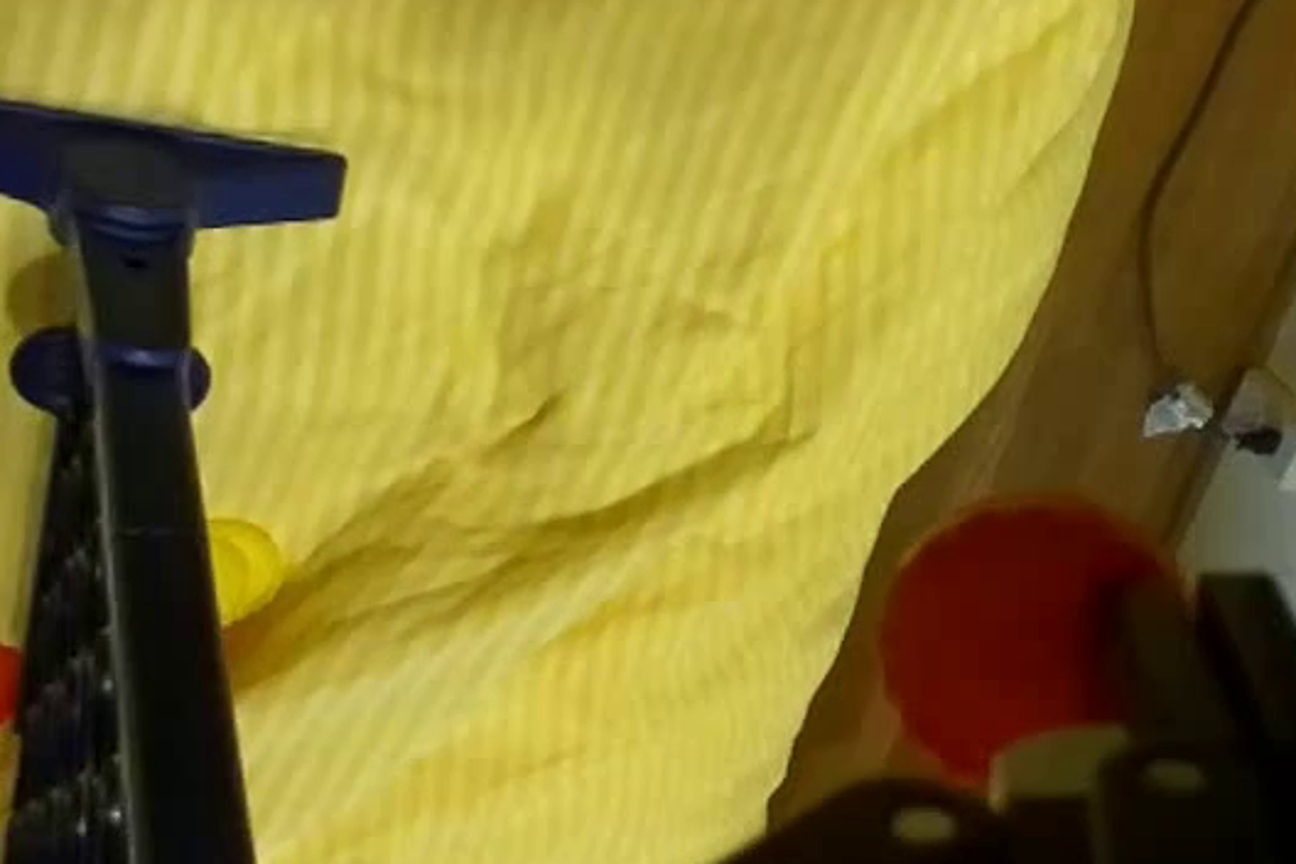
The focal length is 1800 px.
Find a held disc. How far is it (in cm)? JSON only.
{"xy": [1007, 636], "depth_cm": 16.8}
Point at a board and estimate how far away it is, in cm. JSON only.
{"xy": [180, 737], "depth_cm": 28.0}
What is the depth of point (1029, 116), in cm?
48.4
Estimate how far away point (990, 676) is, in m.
0.168
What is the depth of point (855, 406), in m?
0.497
